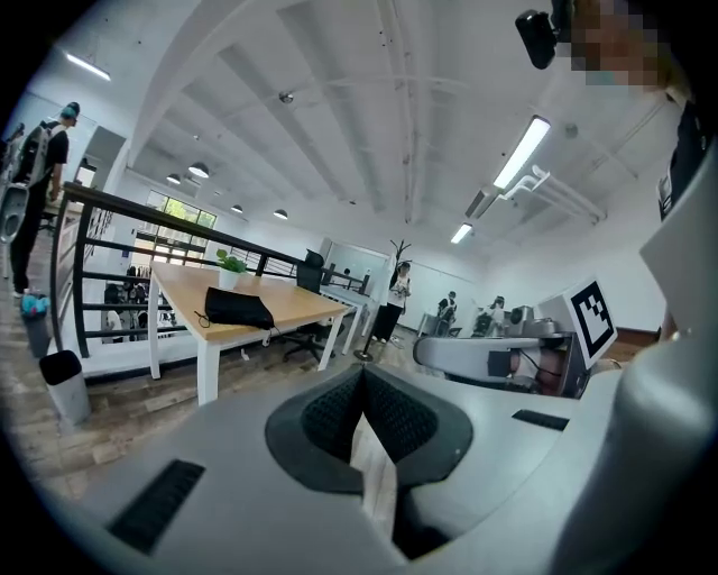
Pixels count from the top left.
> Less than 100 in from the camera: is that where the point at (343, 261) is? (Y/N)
N
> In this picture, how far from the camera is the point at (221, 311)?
Looks like 47 cm.
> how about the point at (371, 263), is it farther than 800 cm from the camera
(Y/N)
N
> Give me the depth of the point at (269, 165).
433 cm.
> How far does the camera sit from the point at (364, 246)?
Approximately 577 cm.
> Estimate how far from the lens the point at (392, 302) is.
Roughly 290 cm from the viewpoint.
